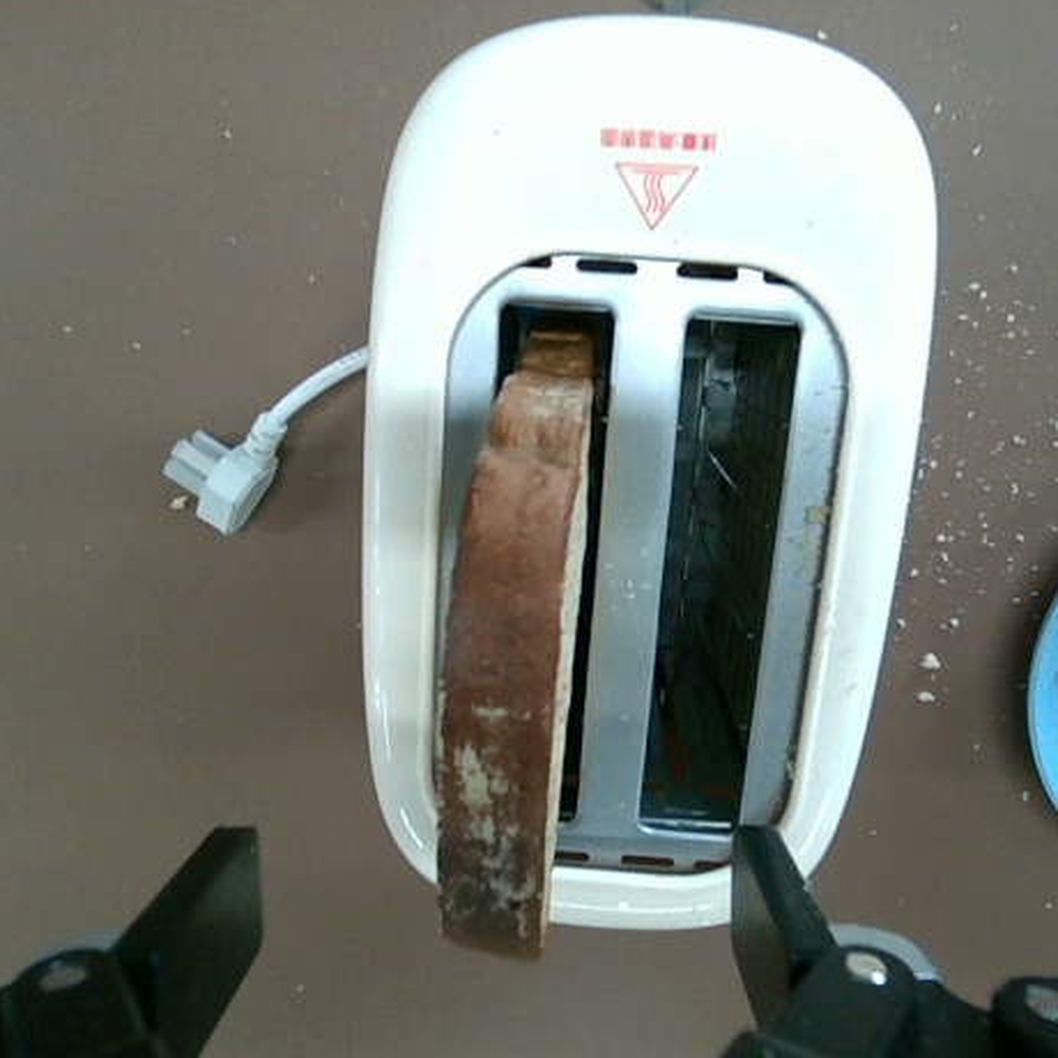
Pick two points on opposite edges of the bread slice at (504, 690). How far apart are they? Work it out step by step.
True size ~ 13.0 cm
Endpoints: (479, 949), (541, 331)
Size in pixels = sqrt((541 - 479)**2 + (949 - 331)**2) = 621 px
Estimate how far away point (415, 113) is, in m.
0.189
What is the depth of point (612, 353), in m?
0.200
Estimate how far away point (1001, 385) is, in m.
0.349
